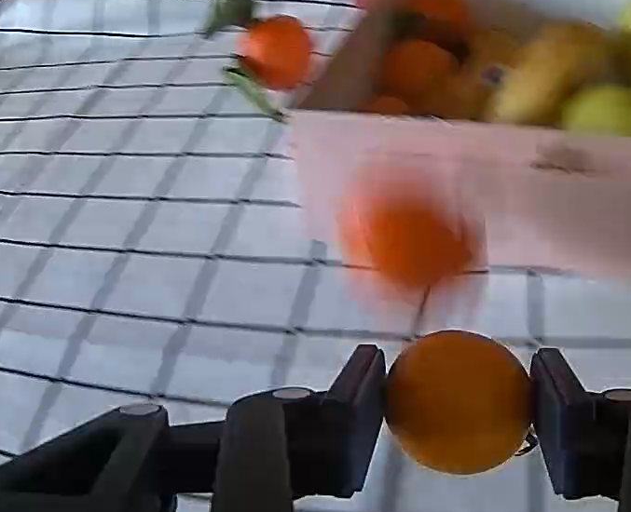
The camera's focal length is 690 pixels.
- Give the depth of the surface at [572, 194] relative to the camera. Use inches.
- about 9.8 in
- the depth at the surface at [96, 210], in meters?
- about 0.358 m
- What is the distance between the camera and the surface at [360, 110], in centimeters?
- about 34.3 cm
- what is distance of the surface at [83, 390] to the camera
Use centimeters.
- about 27.1 cm
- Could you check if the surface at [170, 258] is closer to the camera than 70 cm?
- yes
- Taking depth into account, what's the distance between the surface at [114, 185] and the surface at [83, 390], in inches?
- about 5.4 in
